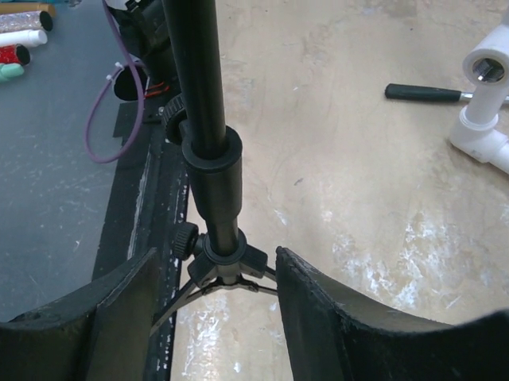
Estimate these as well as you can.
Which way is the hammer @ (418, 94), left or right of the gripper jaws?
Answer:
right
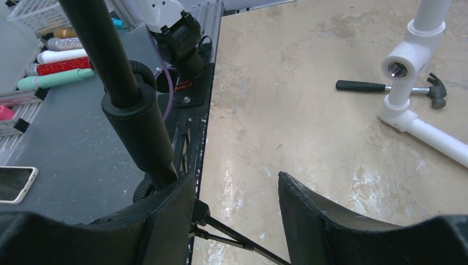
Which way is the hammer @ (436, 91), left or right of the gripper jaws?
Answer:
right
